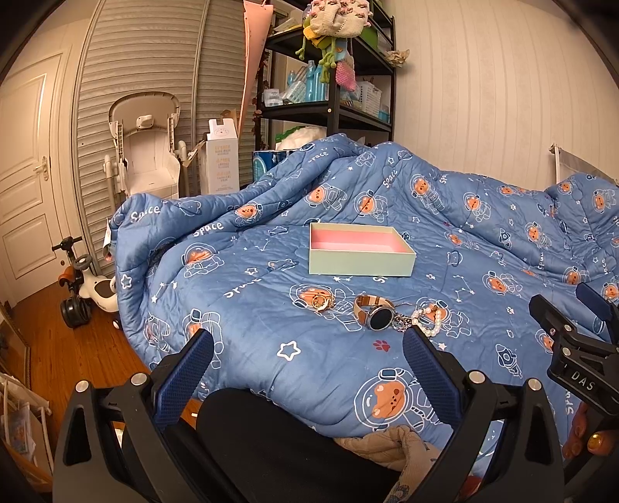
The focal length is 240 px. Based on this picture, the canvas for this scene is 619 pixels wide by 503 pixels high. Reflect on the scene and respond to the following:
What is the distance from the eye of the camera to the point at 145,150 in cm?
110.4

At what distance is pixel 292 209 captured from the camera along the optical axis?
63.9 cm

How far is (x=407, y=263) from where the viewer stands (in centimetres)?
41.8

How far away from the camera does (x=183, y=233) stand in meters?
0.46

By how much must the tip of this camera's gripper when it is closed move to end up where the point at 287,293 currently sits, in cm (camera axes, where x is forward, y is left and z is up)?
(23.3, 3.3, -1.6)

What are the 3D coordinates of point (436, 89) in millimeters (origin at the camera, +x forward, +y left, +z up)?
(1096, -841, 1132)

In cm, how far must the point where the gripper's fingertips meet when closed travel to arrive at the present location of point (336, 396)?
13.5

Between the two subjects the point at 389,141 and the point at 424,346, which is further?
the point at 389,141

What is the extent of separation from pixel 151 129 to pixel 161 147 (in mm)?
153

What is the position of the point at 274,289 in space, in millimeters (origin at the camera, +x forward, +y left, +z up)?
(374, 55, -45)

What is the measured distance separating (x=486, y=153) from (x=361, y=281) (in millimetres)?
1405

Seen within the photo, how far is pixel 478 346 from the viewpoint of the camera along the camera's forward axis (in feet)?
0.86

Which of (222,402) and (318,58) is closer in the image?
(222,402)

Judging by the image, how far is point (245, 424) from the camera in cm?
20.3

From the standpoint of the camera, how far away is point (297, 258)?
0.49m

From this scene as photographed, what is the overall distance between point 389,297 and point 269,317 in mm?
194

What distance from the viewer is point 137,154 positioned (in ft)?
3.50

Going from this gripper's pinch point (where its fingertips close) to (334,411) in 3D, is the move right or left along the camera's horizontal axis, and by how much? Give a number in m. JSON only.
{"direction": "right", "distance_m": 0.026}

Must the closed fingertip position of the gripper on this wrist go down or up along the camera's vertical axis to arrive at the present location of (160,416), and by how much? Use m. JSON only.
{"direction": "down", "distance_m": 0.018}

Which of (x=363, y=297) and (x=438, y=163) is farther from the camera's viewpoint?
(x=438, y=163)

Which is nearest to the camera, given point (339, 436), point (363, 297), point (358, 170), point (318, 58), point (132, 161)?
point (339, 436)

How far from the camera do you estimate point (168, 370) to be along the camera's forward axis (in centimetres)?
7.2

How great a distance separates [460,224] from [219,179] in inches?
32.39

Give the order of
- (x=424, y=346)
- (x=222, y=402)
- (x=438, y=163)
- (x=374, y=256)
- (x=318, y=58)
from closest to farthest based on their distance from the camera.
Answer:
(x=424, y=346) < (x=222, y=402) < (x=374, y=256) < (x=318, y=58) < (x=438, y=163)

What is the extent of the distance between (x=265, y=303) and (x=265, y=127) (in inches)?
80.56

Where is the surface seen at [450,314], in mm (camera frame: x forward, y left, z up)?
(335, -233, -89)

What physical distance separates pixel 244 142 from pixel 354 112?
1.09 metres
